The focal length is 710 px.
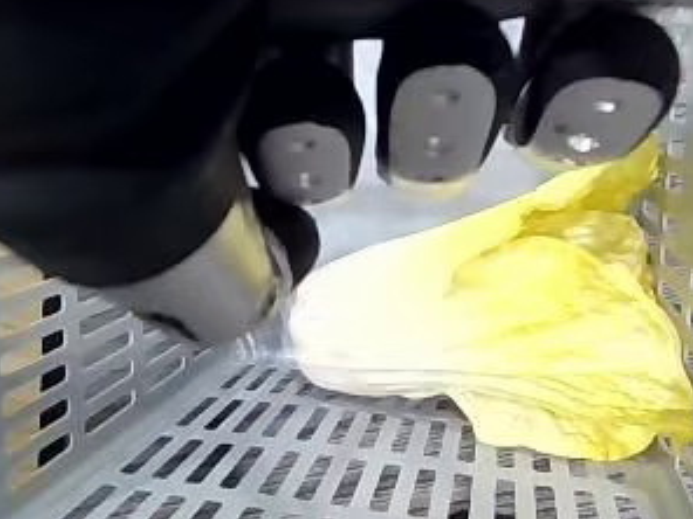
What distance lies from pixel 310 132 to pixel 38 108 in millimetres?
47

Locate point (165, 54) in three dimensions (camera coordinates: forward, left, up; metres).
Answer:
(0.056, 0.015, 0.017)

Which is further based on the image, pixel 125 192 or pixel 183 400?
pixel 183 400

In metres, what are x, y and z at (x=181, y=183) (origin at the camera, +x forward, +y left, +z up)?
(0.070, 0.017, 0.008)

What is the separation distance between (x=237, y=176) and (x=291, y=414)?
0.893ft

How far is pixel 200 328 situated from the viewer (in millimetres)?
104

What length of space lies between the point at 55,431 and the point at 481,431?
0.189 metres

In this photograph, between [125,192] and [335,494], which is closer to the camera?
[125,192]

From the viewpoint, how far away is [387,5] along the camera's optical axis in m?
0.080

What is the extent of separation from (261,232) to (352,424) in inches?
9.84

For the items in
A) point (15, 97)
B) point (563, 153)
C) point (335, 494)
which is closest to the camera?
point (15, 97)

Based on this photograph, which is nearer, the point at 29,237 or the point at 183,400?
the point at 29,237

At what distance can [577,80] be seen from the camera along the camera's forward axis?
0.085 m

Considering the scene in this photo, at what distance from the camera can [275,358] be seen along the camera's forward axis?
378 millimetres

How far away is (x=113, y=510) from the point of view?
0.275m

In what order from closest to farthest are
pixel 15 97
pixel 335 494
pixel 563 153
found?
1. pixel 15 97
2. pixel 563 153
3. pixel 335 494

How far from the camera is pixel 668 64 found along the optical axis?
8.7 cm

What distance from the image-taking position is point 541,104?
0.294 feet

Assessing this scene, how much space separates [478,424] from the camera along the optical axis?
0.341m

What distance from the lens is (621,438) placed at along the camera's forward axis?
313mm

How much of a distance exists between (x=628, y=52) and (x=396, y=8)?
0.027 meters

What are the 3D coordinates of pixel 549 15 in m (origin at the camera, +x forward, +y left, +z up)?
(0.083, -0.024, 0.029)

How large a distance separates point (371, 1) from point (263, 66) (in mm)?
22
